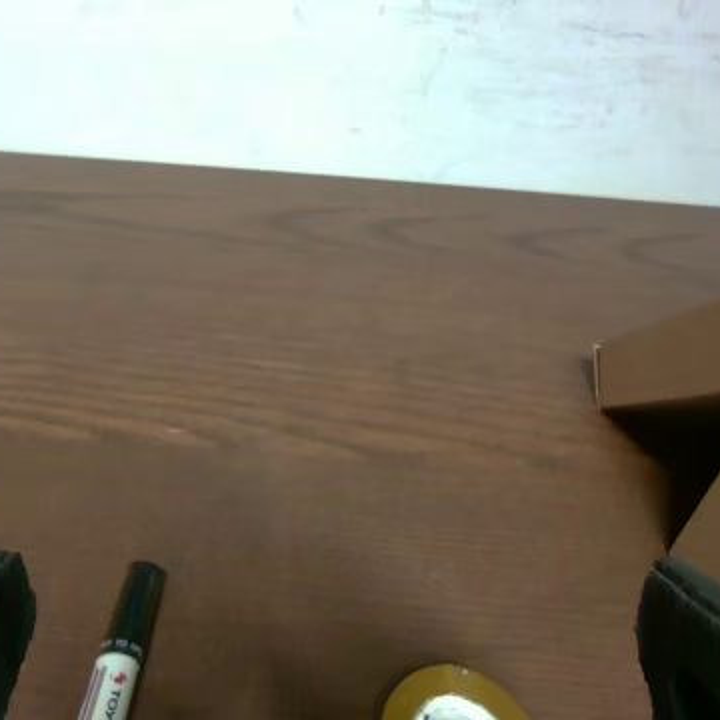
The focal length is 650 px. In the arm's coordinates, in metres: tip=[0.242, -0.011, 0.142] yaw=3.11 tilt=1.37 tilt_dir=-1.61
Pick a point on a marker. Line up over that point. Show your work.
Marker: pixel (117, 669)
Spot straight below the gripper: below the image
Gap right in the image ~ -0.063 m
Gap up in the image ~ 0.057 m
Image right, in the arm's axes = (cos(yaw), sin(yaw)) = (cos(3.11), sin(3.11)) = (-1.000, 0.032)
Image up, in the arm's axes = (-sin(yaw), cos(yaw)) = (-0.032, -1.000)
Move = gap right * image right + gap up * image up = -0.063 * (-1.000, 0.032) + 0.057 * (-0.032, -1.000) = (0.061, -0.059) m
New position = tip + move = (0.242, -0.011) + (0.061, -0.059) = (0.303, -0.070) m
Distance to move = sqrt(0.061**2 + (-0.059)**2) = 0.085 m
Lined up before moving (within 0.02 m)? 0.085 >= 0.02, so no
